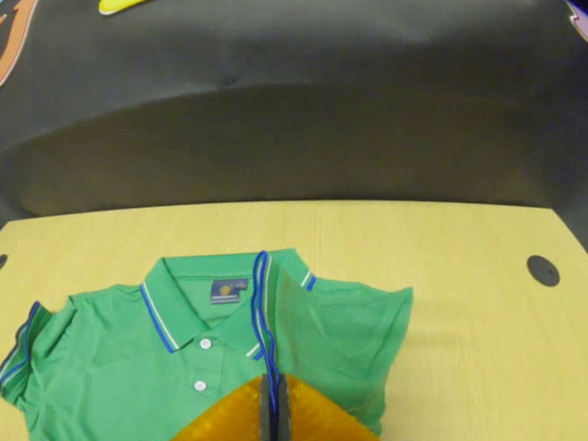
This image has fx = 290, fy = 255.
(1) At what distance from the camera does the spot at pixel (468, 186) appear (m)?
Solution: 0.340
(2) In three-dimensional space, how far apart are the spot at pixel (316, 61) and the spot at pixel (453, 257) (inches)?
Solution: 10.9
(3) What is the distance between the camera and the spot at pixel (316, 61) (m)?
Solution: 0.228
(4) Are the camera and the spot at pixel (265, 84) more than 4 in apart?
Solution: Yes
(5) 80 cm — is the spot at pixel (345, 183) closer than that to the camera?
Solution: Yes
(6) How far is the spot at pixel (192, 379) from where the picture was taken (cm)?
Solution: 18.3
